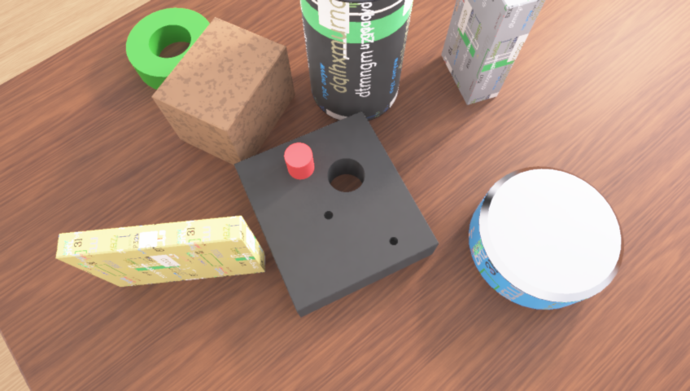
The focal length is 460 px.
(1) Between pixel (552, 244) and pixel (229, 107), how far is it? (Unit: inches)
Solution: 8.2 inches
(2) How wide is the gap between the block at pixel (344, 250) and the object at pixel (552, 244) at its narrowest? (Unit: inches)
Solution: 0.9 inches
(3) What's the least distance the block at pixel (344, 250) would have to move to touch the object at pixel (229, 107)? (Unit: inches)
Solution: 0.2 inches
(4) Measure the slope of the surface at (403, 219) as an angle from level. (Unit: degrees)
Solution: 0 deg
